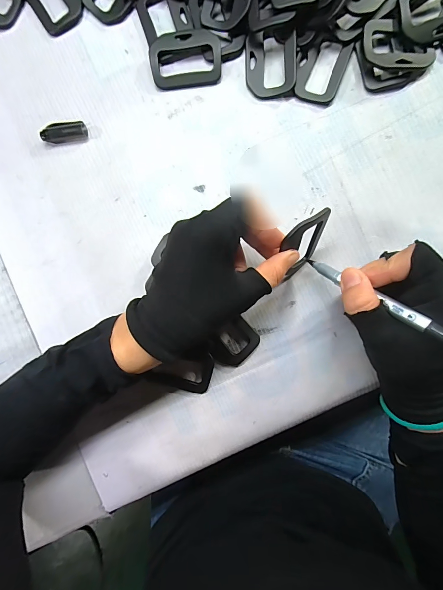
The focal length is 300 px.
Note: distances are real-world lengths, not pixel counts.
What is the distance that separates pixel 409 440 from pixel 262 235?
0.638ft

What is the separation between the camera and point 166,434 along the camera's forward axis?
269 mm

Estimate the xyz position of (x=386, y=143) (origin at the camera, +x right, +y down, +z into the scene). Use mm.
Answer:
(139, -128, 256)

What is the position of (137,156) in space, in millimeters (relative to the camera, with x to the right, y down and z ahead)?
(-75, -123, 269)

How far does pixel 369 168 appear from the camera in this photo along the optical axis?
0.840ft

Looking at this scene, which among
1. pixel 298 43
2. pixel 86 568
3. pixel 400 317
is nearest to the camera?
pixel 400 317

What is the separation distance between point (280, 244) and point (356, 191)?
9.9cm

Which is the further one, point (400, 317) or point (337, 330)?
point (337, 330)

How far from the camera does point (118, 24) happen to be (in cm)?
27.0

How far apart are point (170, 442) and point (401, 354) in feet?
0.658

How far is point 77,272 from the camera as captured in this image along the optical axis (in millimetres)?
272

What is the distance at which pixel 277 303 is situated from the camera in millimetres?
263

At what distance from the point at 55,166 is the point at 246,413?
281mm

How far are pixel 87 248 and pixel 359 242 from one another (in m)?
0.237

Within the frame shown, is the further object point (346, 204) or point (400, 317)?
point (346, 204)

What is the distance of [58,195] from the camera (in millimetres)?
274

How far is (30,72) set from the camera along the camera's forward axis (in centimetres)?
27.6

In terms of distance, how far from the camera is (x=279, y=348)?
263 millimetres

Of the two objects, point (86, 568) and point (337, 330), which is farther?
point (86, 568)

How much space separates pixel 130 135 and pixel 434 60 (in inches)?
10.36

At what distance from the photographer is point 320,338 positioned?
0.858ft

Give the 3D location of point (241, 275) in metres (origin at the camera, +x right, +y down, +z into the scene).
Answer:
(0.013, -0.013, 0.200)

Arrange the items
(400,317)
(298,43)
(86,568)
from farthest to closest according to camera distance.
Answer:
(86,568), (298,43), (400,317)
